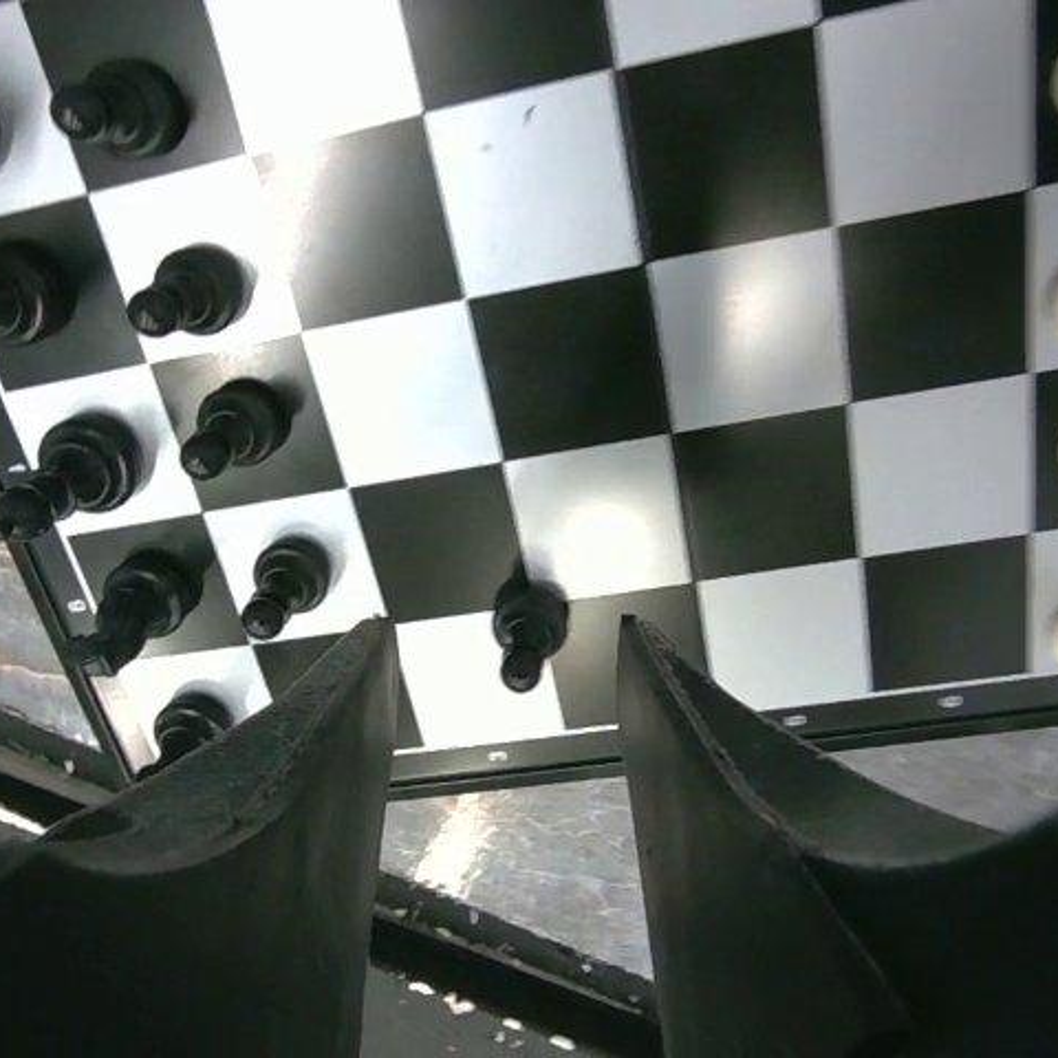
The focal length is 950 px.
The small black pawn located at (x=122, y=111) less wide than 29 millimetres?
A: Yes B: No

A

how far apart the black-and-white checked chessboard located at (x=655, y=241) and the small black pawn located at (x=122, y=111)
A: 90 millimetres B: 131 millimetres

A

